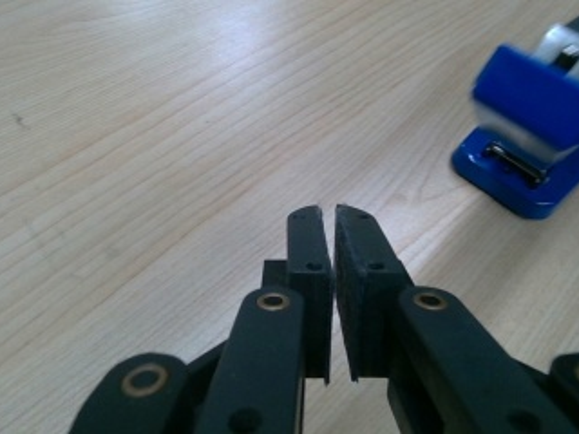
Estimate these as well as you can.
What's the depth of the spot at pixel (460, 143) in this frame? A rough figure will do.
Approx. 18 centimetres
What's the depth of the spot at pixel (22, 319) in this frame? A rough figure will do.
Approx. 15 centimetres
What's the depth of the spot at pixel (467, 250) in this frame? A rough figure will do.
Approx. 16 centimetres
